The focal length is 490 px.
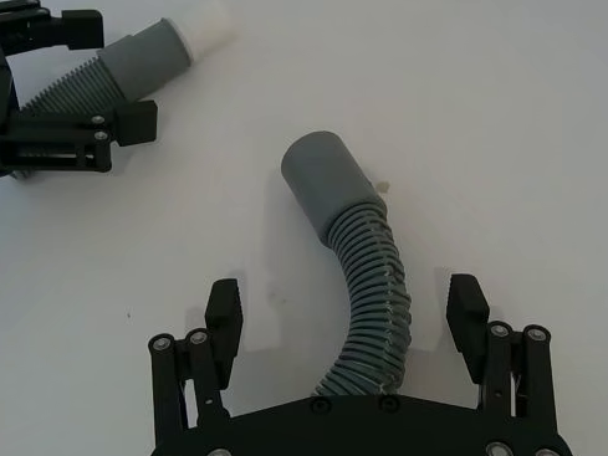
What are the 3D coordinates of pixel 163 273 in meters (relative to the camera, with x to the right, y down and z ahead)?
(-0.053, 0.017, 0.187)

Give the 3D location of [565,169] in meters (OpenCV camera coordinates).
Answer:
(0.101, -0.023, 0.184)

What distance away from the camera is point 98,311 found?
0.183m

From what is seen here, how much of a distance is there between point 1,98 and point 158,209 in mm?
65

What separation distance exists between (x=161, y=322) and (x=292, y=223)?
60mm

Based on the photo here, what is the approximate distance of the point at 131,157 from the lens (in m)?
0.215

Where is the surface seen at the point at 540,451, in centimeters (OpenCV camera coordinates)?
(5.2, 4.9, 10.3)

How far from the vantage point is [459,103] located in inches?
8.14

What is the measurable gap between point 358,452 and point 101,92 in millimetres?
180

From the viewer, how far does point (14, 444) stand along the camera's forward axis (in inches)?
6.60

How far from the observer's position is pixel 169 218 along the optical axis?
7.79 inches

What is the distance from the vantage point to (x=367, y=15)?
24.0cm

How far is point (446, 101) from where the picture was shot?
0.682ft

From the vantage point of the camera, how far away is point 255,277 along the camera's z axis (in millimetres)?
180

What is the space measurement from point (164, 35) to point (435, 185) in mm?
135

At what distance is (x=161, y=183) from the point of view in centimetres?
20.6

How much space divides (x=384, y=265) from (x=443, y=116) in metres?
0.080

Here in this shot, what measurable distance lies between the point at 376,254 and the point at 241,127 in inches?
3.53
